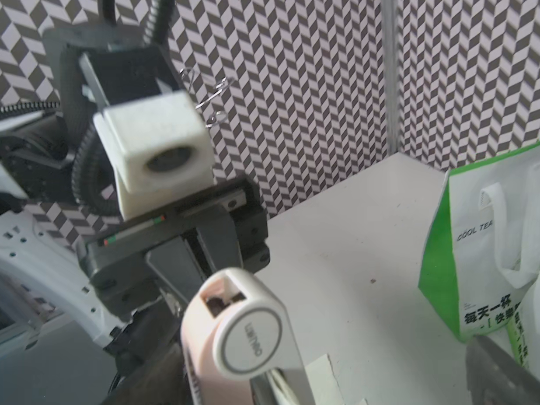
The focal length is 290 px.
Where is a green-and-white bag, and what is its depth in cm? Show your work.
Location: (500, 221)
Edges: (467, 339), (527, 146)
Size in the image = √((527 - 467)² + (339 - 146)²) = 202 px
True size ≈ 27.2 cm
Depth = focal length · true size / size in the image = 290 · 27.2 / 202 = 39.0 cm
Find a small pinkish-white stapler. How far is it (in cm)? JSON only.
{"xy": [238, 341], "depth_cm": 8.8}
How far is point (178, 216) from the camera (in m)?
0.165
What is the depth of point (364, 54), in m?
0.779
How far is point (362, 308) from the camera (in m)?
0.519
